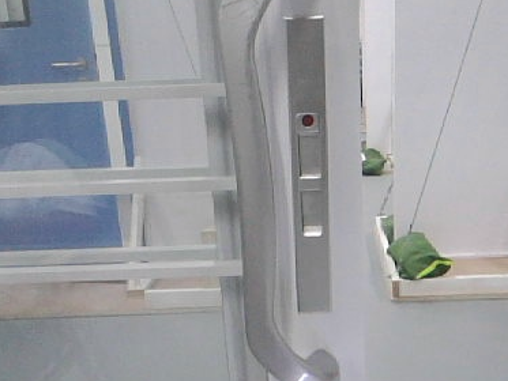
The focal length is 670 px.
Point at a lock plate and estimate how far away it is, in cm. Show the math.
Position in the image: (312, 161)
Opposite edges: (304, 15), (314, 312)
Apparent size = sqrt((314 - 304)^2 + (312 - 15)^2) = 297 px
Real size: about 21.4 cm
Distance = focal length * real size / apparent size = 670 * 21.4 / 297 = 48.3 cm
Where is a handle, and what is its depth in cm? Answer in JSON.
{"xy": [254, 191], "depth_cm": 43.9}
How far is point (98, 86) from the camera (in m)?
0.487
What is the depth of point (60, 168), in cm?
50.5
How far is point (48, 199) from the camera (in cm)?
52.2
